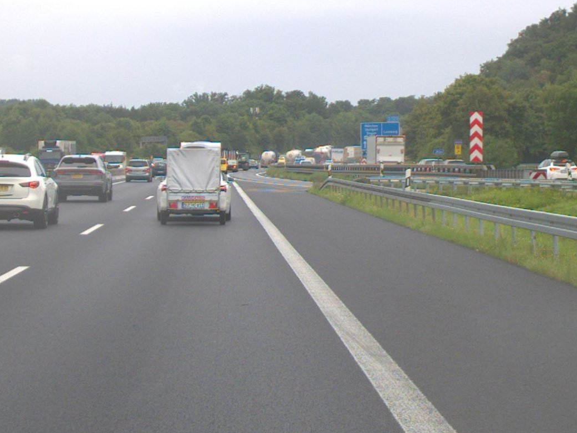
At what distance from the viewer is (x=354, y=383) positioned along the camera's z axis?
13110 mm

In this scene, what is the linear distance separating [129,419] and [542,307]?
379 inches

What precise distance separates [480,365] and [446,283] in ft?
31.0

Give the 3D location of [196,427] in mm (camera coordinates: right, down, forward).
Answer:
(-531, 1204, 10989)

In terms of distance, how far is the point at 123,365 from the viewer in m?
14.2

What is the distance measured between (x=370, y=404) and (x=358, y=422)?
826mm

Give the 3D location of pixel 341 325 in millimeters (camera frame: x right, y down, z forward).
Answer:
(493, 1002, 17683)

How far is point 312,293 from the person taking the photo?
21597 millimetres

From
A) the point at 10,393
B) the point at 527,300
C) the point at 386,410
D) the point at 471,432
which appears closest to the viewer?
the point at 471,432

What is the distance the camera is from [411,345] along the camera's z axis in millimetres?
15955

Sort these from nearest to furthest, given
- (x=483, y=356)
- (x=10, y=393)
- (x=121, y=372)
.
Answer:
(x=10, y=393)
(x=121, y=372)
(x=483, y=356)

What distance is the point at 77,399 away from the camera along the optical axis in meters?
12.1

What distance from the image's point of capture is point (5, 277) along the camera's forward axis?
79.2 ft

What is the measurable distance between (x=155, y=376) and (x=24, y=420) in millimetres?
2328

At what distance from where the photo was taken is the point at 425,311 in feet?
64.5

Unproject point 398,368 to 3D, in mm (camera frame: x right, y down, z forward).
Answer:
(805, 1109, 14028)

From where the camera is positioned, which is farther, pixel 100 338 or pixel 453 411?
pixel 100 338

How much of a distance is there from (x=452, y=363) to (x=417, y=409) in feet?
9.37

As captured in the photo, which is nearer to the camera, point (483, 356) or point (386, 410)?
point (386, 410)

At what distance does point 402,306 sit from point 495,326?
215 cm

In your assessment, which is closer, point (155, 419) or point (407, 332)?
point (155, 419)

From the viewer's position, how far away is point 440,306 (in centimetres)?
2001

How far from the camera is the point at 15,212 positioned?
40321mm
